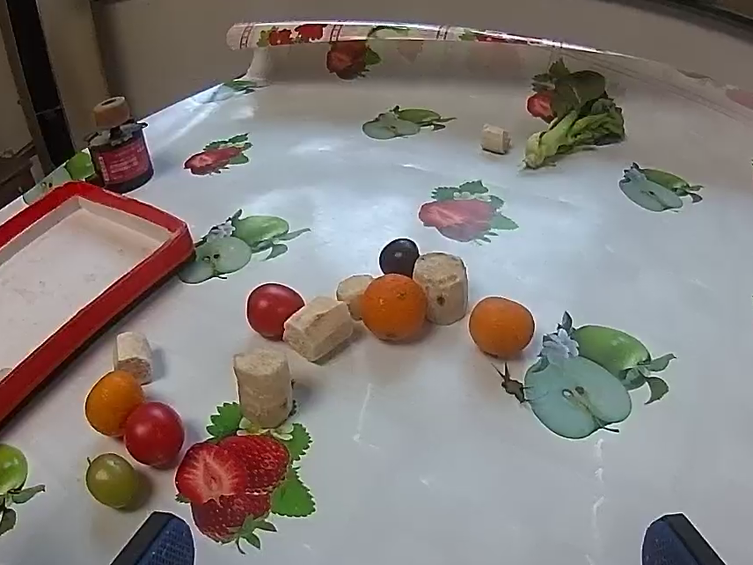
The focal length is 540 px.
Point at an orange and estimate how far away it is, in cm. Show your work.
Pixel: (500, 325)
Opposite edges: (469, 320), (532, 335)
Span in pixels = √((532 − 469)² + (335 − 320)²) = 65 px
Physical span ≈ 3.5 cm
Depth = focal length × physical span / span in pixels = 540 × 3.5 / 65 = 29.1 cm
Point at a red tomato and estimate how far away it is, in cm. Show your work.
Pixel: (271, 305)
Opposite edges: (255, 330), (285, 286)
Span in pixels = √((285 − 255)² + (330 − 286)²) = 53 px
Physical span ≈ 3.1 cm
Depth = focal length × physical span / span in pixels = 540 × 3.1 / 53 = 31.6 cm
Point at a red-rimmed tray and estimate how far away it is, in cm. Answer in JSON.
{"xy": [71, 261], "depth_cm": 37.7}
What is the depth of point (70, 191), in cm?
42.3
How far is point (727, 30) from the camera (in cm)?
90.0
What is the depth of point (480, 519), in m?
0.24
